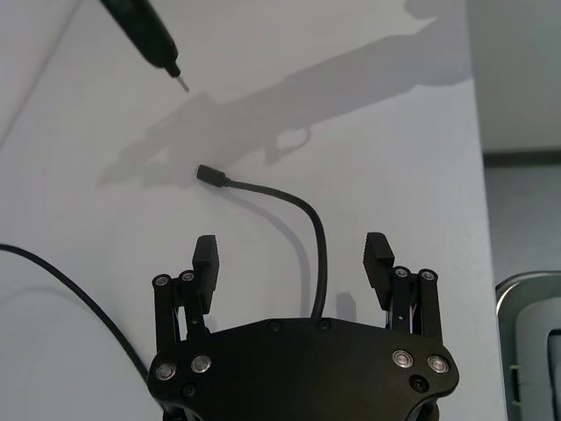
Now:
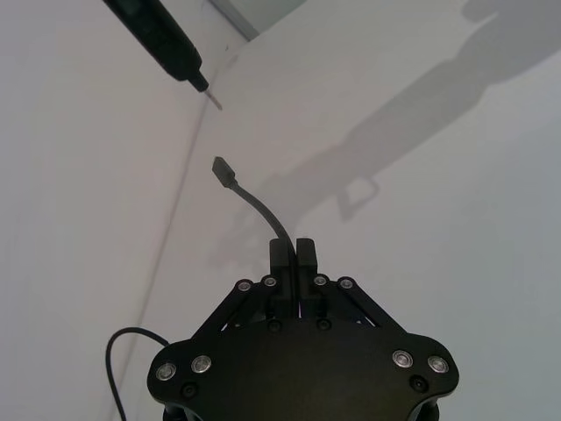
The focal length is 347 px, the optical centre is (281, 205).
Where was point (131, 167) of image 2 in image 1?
out of view
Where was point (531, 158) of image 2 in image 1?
[393, 150]
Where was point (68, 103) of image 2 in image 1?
out of view
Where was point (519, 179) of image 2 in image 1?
[380, 166]
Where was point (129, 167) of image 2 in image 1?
out of view
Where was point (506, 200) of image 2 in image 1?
[366, 181]
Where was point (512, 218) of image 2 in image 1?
[367, 198]
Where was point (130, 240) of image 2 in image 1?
out of view
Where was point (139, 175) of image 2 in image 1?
out of view
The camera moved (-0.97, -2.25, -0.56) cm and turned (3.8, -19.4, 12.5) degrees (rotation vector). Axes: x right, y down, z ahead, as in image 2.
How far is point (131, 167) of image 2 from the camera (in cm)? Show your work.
Match in image 1: out of view, so can't triangulate
Estimated depth ≈ 57.9 cm
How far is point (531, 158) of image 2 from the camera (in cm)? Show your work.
Match in image 1: (393, 150)
Lens distortion: small
Without the rotation = (393, 150) rotated by (-3.8, 19.4, -12.5) degrees = (526, 124)
Parallax in y = 124 − 158 = -34 px
Pixels from centre = 124 − 205 = -81 px
Depth = (focal length × move down − pixels from centre × move ahead) ÷ parallax = (347 × (-2.25) − (-81) × (-0.56)) ÷ (-34) = (-780.75 − 45.36) ÷ (-34) = -826.11 ÷ (-34) = 24.3 cm
